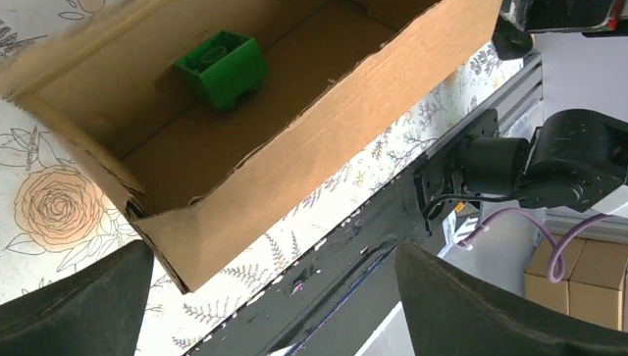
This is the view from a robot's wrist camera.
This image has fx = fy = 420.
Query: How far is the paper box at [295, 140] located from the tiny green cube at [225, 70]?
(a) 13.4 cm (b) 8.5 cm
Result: b
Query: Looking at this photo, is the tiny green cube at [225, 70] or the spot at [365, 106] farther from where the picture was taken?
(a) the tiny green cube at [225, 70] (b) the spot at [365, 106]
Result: a
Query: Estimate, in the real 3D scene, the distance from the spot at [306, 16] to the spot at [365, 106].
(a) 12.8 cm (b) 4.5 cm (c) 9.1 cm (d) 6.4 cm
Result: a
